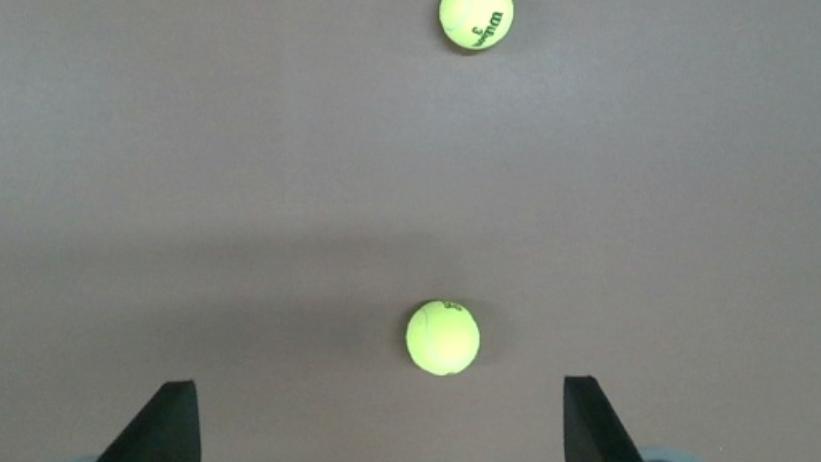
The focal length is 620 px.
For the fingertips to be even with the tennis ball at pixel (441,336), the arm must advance 377 millimeters.
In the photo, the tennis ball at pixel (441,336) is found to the right of the gripper.
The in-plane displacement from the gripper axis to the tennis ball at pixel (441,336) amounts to 32 millimeters right and 139 millimeters down.
